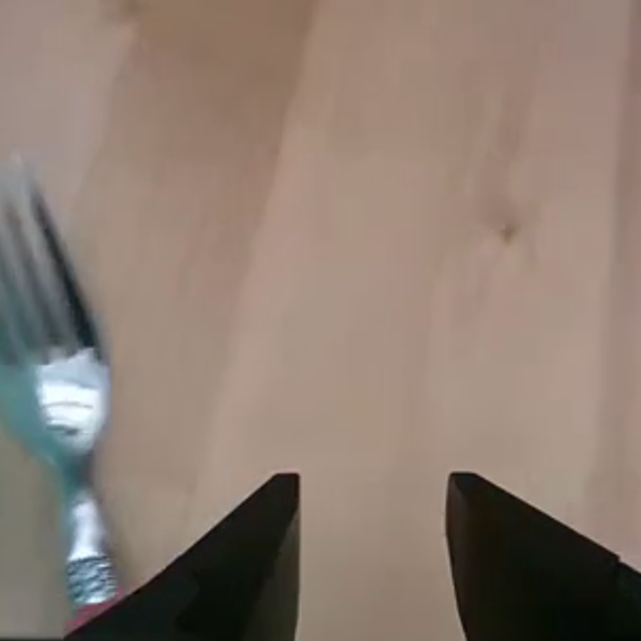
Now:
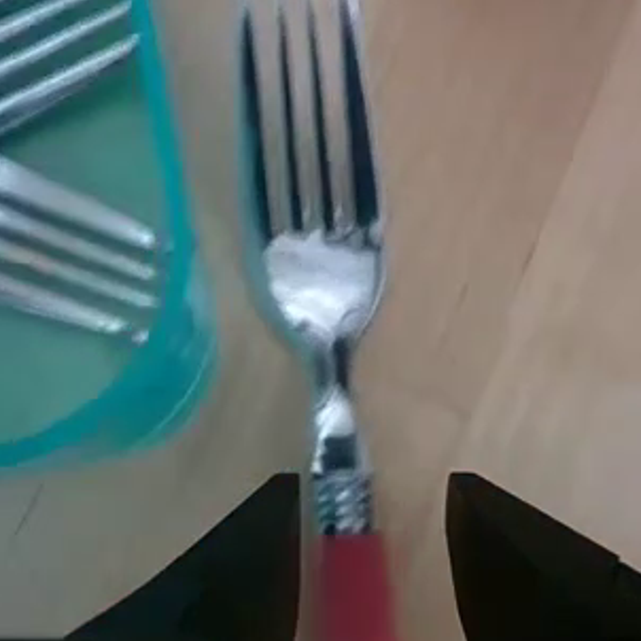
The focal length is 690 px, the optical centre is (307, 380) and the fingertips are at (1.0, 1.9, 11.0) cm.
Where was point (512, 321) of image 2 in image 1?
[219, 406]
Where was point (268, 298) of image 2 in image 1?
[18, 420]
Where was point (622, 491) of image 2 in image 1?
[320, 525]
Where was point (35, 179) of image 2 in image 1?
out of view
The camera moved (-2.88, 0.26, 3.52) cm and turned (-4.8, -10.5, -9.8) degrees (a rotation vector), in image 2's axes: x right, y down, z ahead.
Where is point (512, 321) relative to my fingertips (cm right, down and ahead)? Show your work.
In image 1: (219, 406)
Lens distortion: small
With the camera's turn undone = (219, 406) rotated by (4.8, 10.5, 9.8) degrees = (347, 344)
Parallax in x = 347 − 512 = -165 px
Pixels from centre = 347 − 307 = 40 px
Depth = (focal length × move right − pixels from centre × move ahead) ÷ parallax = (690 × (-2.88) − 40 × 3.52) ÷ (-165) = (-1987.2 − 140.8) ÷ (-165) = -2128 ÷ (-165) = 12.9 cm
Right of the camera = (x − centre x) × depth ÷ focal length = (512 − 307) × 12.9 ÷ 690 = 3.8 cm
Down from the camera = (y − centre y) × depth ÷ focal length = (321 − 380) × 12.9 ÷ 690 = -1.1 cm
Offset = (right, down, depth) − fingertips = (3.8, -1.1, 12.9) − (1.0, 1.9, 11.0) = (2.8, -3.0, 1.9) cm
If I closed now, would that point be between the fingertips? no
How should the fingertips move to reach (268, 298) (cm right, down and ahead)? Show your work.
In image 1: (18, 420)
Lens distortion: small
With the camera's turn undone = (18, 420) rotated by (4.8, 10.5, 9.8) degrees = (159, 325)
Parallax in x = 159 − 268 = -109 px
Pixels from centre = 159 − 307 = -148 px
Depth = (focal length × move right − pixels from centre × move ahead) ÷ parallax = (690 × (-2.88) − (-148) × 3.52) ÷ (-109) = (-1987.2 − (-520.96)) ÷ (-109) = -1466.24 ÷ (-109) = 13.5 cm
Right of the camera = (x − centre x) × depth ÷ focal length = (268 − 307) × 13.5 ÷ 690 = -0.8 cm
Down from the camera = (y − centre y) × depth ÷ focal length = (298 − 380) × 13.5 ÷ 690 = -1.6 cm
Offset = (right, down, depth) − fingertips = (-0.8, -1.6, 13.5) − (1.0, 1.9, 11.0) = (-1.8, -3.5, 2.5) cm
If I closed now, would that point be between the fingertips? no
